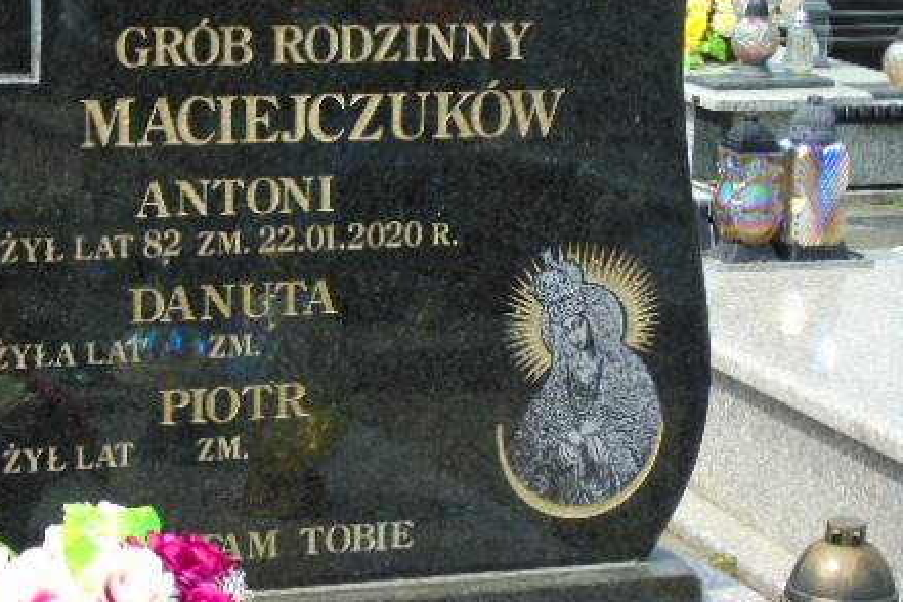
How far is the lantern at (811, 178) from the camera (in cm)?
535.0
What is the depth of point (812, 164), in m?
5.277
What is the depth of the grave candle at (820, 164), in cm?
535.0
